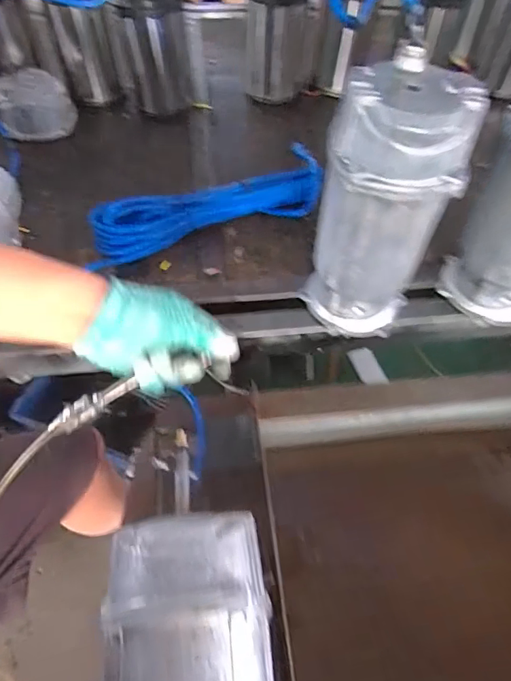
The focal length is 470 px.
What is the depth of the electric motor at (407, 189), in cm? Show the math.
Opposite edges: (423, 48), (346, 335)
Real size ≈ 33.9 cm
Size in pixels = sqrt((423 - 346)^2 + (335 - 48)^2) = 297 px
Distance from the camera = focal length * real size / size in pixels = 470 * 33.9 / 297 = 53.6 cm
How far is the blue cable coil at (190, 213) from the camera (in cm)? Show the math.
Opposite edges: (95, 243), (322, 172)
Real size ≈ 36.7 cm
Size in pixels = sqrt((322 - 95)^2 + (243 - 172)^2) = 238 px
Distance from the camera = focal length * real size / size in pixels = 470 * 36.7 / 238 = 72.5 cm
